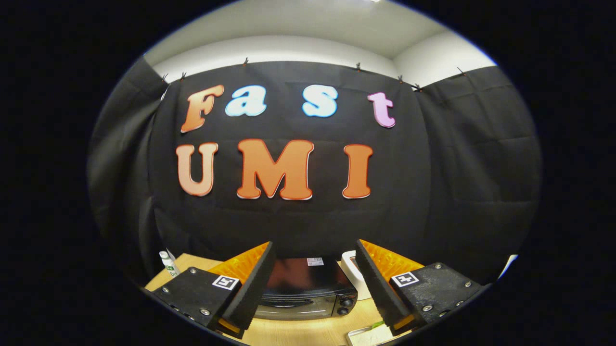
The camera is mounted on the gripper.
### Estimate the distance from the camera to the spot at pixel x=314, y=295.
a: 24.6 cm
b: 53.2 cm
c: 36.2 cm
d: 16.7 cm
a

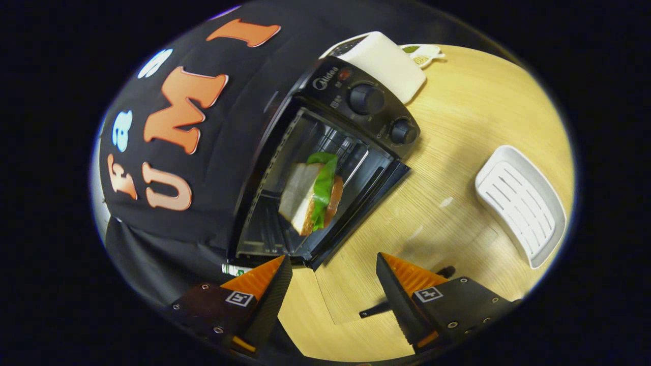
### Estimate the distance from the camera to the spot at pixel x=341, y=293.
a: 24.4 cm
b: 48.0 cm
c: 12.4 cm
d: 94.6 cm
a

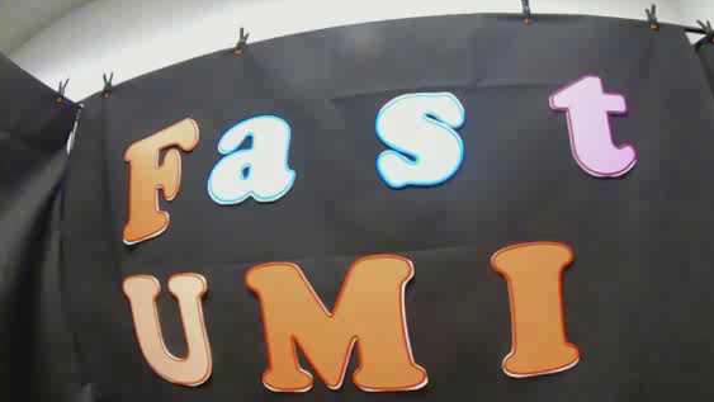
### Estimate the distance from the camera to the spot at pixel x=629, y=265.
a: 7.8 cm
b: 33.3 cm
c: 16.1 cm
d: 68.9 cm
d

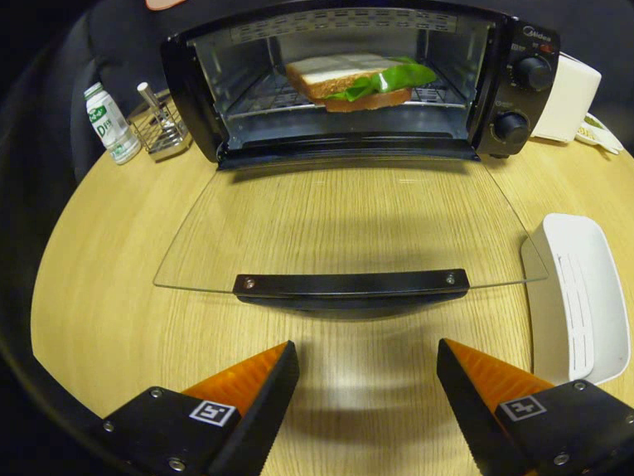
### Estimate the distance from the camera to the spot at pixel x=171, y=352.
a: 17.8 cm
b: 8.4 cm
c: 4.0 cm
a

